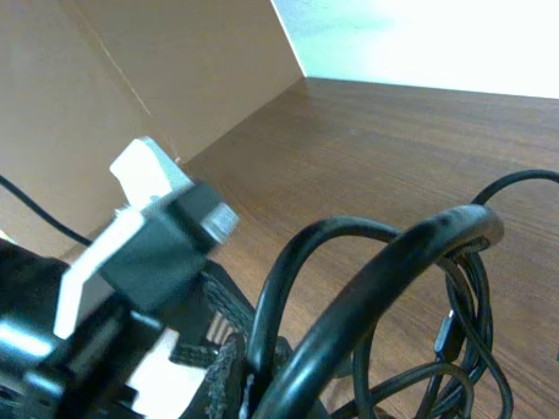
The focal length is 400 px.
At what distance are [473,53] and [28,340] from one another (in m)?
0.706

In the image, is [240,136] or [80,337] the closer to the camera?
[80,337]

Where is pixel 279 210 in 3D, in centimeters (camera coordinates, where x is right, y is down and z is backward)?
(-0.1, 0.2, -66.9)

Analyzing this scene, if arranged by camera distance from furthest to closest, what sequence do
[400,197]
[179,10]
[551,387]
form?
1. [179,10]
2. [400,197]
3. [551,387]

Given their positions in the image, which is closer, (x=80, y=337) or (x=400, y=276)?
(x=400, y=276)

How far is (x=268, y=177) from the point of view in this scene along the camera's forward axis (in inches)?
30.16

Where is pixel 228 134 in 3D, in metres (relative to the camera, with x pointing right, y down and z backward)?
(-0.132, -0.190, -1.011)

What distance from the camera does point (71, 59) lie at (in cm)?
79.2

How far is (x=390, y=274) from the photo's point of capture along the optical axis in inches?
2.85

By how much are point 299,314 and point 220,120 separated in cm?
64.5

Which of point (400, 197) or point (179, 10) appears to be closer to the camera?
point (400, 197)

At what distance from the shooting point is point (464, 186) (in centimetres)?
53.2

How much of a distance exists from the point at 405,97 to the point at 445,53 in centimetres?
11.0

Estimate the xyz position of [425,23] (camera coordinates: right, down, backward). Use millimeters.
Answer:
(246, -315, -680)

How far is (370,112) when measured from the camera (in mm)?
786

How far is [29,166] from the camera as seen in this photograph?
0.812 meters

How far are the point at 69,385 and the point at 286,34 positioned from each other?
1.023 metres

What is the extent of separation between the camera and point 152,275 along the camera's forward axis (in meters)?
0.148

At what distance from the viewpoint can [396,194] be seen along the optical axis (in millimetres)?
575

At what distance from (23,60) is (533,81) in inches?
35.20

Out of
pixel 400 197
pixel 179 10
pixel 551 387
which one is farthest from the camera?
pixel 179 10

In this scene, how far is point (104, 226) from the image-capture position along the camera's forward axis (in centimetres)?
92.5

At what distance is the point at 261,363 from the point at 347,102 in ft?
2.742
